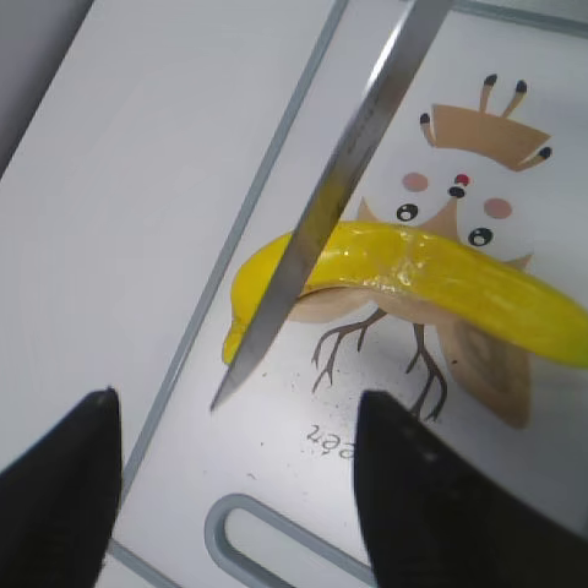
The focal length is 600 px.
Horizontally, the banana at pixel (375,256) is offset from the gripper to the right.
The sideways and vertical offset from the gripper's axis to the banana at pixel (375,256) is 7.0 centimetres right and 2.1 centimetres down.
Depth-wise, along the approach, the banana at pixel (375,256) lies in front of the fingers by 17.6 centimetres.
